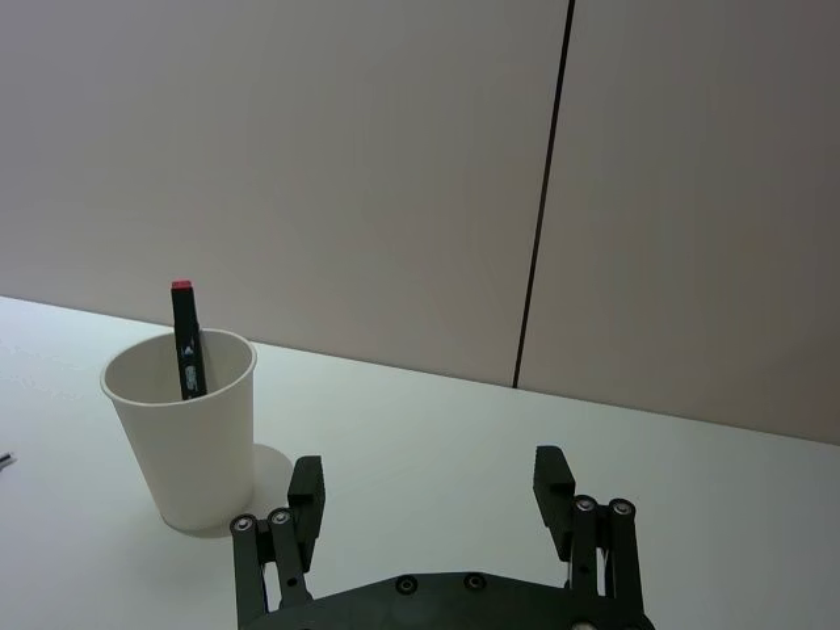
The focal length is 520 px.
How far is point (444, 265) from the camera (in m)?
0.472
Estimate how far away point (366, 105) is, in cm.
42.7
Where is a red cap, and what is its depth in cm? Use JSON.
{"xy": [183, 285], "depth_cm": 34.2}
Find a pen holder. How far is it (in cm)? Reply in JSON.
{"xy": [185, 440], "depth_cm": 29.7}
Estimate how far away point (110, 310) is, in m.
0.600
